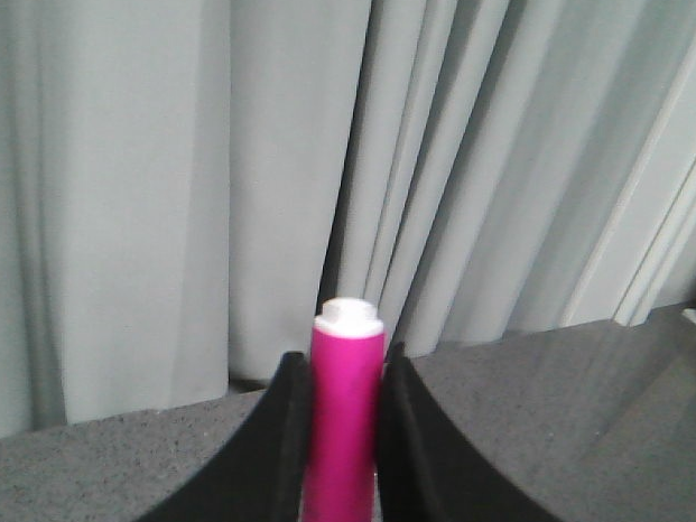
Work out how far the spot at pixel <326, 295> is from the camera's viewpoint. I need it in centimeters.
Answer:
54.2 cm, roughly.
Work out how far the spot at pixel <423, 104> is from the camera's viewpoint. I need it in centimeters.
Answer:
45.9 cm, roughly.
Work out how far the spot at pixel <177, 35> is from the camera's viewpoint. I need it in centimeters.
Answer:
30.6 cm, roughly.
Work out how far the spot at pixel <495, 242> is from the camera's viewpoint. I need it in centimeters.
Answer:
62.8 cm, roughly.
